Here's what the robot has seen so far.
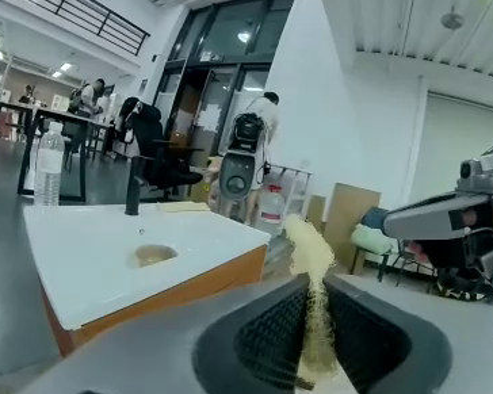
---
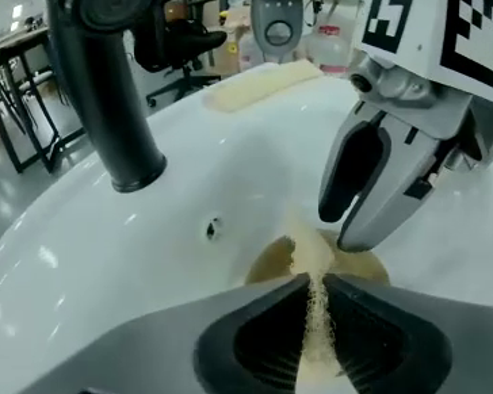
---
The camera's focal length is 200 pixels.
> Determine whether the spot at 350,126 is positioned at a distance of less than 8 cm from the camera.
no
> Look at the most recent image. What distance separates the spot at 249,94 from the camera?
Its depth is about 24 cm.
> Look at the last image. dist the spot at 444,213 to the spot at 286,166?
~16 cm
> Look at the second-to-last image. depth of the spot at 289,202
That's 219 cm.
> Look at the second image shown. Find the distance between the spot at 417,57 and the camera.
About 6 cm.
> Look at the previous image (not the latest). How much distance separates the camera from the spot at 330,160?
About 253 cm.
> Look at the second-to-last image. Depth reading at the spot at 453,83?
Looks like 149 cm.
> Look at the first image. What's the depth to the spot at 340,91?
The spot at 340,91 sits about 238 cm away.
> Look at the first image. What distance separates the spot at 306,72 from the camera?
264 cm from the camera.
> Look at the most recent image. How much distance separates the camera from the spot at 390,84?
9 cm or so.
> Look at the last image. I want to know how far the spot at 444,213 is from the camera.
I'd say 12 cm.
